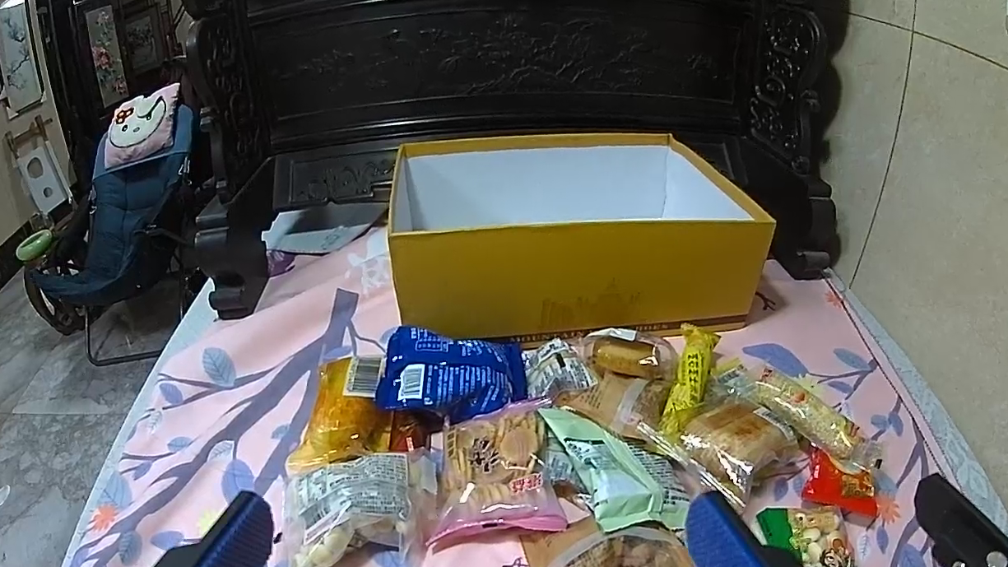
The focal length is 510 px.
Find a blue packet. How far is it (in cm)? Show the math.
Pixel: (457, 378)
Edge pixels: (385, 366), (527, 389)
Span in the image = sqrt((527 - 385)^2 + (389 - 366)^2) = 144 px
Physical span ≈ 11.0 cm
Depth = focal length * physical span / span in the image = 510 * 11.0 / 144 = 39.0 cm
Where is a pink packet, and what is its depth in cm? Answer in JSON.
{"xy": [493, 474], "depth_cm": 30.8}
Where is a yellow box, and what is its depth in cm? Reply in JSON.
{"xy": [529, 236], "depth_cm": 36.0}
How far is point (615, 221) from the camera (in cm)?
35.7
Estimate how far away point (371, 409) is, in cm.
34.3
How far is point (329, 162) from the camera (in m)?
0.575
